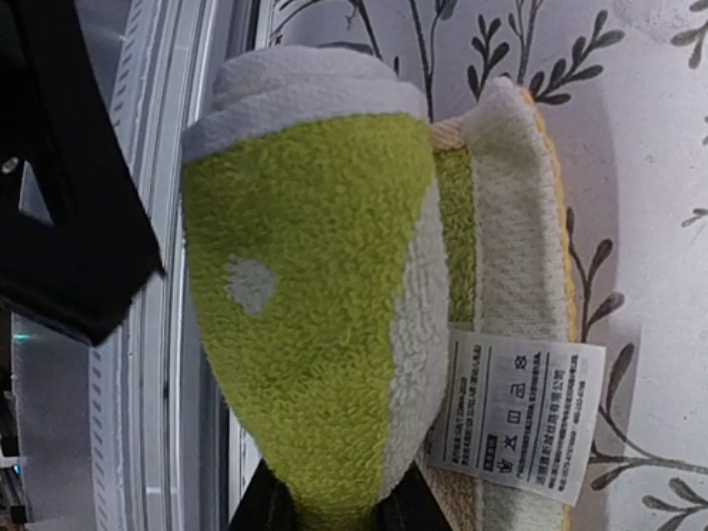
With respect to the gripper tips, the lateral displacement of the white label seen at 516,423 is 4 centimeters right.
